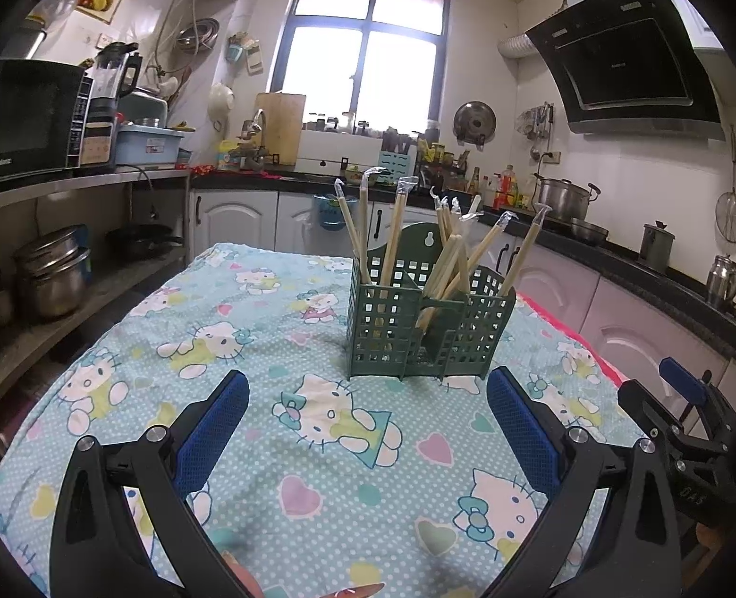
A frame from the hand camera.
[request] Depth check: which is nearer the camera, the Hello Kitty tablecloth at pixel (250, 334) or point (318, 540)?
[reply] point (318, 540)
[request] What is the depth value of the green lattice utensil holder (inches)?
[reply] 11.5 inches
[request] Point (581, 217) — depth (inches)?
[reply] 34.4 inches
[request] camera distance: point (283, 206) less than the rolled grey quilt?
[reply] I don't see the rolled grey quilt anywhere in the frame.
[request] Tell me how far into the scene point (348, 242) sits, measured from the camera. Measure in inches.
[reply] 49.5 inches
